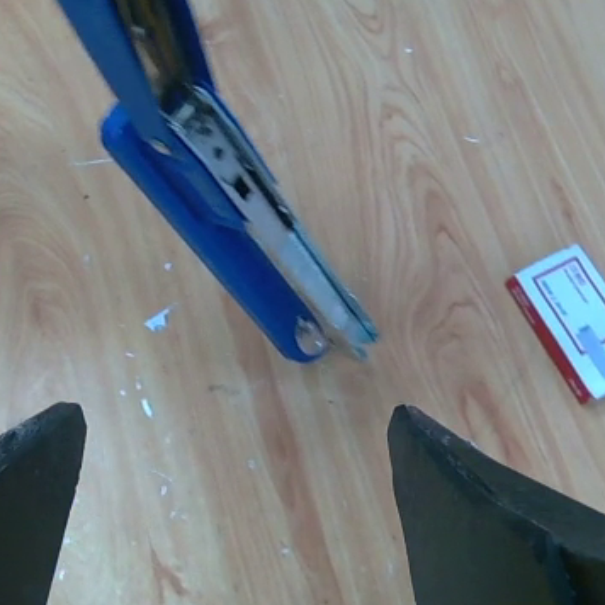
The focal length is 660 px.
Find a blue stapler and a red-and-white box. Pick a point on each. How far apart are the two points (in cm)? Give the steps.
Blue stapler: at (170, 131), depth: about 18.1 cm
Red-and-white box: at (597, 347), depth: about 30.7 cm
Gap in the image plane: about 19.1 cm
Depth gap = 30.7 - 18.1 = 12.6 cm
Distance = sqrt(gap in the image plane^2 + depth gap^2) = sqrt(19.1^2 + 12.6^2) = 22.9 cm
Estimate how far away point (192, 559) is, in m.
0.28
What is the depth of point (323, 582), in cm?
28.3
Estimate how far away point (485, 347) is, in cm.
31.7
